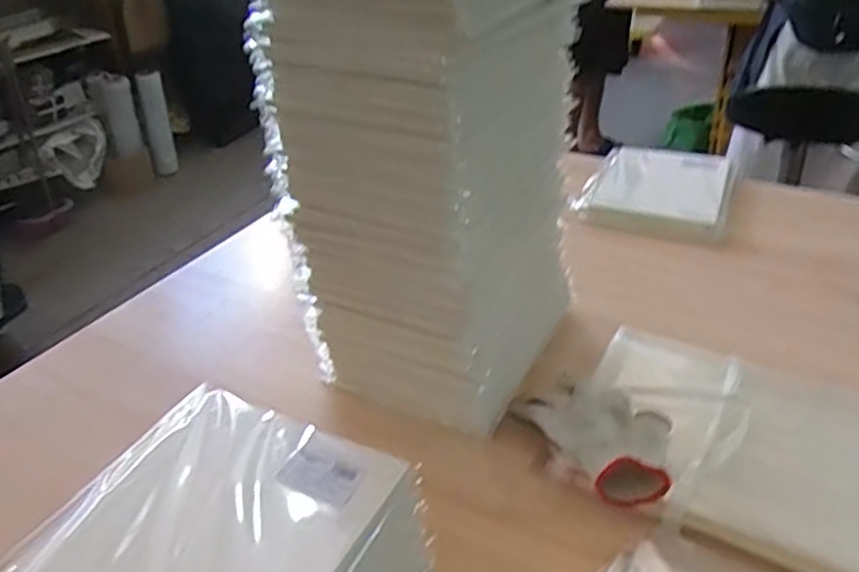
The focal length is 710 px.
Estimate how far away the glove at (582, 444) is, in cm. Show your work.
Edge pixels: (514, 402), (671, 487)
Real size ≈ 17.2 cm
Size in the image = √((671 − 514)² + (487 − 402)²) = 179 px
Depth = focal length × real size / size in the image = 710 × 17.2 / 179 = 68.2 cm
